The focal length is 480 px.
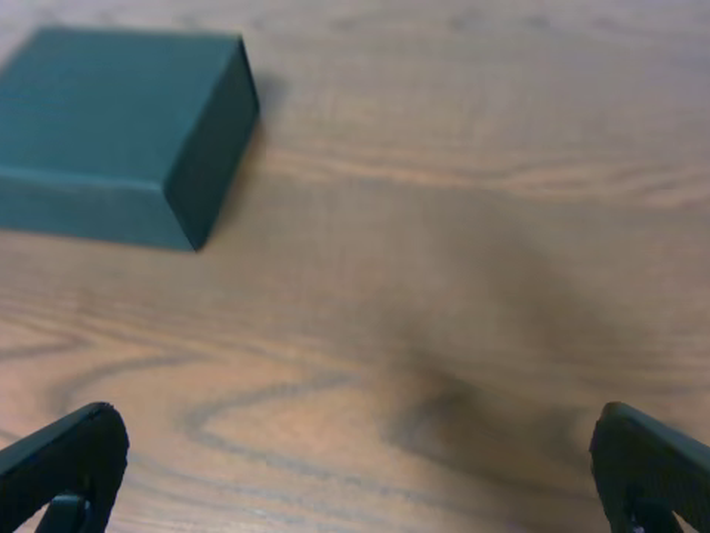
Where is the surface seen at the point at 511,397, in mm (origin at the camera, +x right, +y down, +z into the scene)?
(103, 86, 316)

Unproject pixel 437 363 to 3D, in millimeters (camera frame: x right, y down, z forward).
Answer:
(57, 67, 332)

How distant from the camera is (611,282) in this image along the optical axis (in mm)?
358

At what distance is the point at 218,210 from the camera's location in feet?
1.36

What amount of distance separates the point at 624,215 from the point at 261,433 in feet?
1.08

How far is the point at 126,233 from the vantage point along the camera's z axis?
379 millimetres

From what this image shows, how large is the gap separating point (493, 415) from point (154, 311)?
0.841 ft

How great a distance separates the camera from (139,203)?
0.34 metres

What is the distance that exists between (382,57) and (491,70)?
4.65 inches

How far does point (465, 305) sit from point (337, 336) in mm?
96

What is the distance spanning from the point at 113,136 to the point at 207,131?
68 mm

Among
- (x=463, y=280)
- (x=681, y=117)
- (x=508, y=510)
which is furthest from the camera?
(x=681, y=117)

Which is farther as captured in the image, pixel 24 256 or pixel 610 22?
pixel 610 22

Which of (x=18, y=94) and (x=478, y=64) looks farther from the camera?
(x=478, y=64)

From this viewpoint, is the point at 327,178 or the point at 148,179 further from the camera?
the point at 327,178

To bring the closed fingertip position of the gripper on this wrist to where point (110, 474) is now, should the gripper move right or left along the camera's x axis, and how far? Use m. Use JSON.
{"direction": "left", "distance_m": 0.046}

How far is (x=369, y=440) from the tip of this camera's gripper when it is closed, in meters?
0.23

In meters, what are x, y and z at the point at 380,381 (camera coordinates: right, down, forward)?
(0.018, 0.078, 0.327)

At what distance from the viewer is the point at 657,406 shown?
307 millimetres

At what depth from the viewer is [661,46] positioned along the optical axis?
508mm

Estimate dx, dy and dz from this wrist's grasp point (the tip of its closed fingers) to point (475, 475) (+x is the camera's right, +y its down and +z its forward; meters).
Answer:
(0.073, 0.093, 0.197)

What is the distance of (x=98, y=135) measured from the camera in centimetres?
35.3

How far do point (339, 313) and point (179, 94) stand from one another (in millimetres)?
211

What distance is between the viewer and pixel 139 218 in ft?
1.16

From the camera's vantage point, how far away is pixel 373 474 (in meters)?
0.30

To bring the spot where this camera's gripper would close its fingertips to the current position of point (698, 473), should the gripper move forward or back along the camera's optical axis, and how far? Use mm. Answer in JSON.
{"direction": "back", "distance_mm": 28}

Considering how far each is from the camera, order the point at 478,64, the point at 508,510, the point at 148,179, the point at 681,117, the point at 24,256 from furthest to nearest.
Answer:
the point at 478,64, the point at 681,117, the point at 24,256, the point at 148,179, the point at 508,510
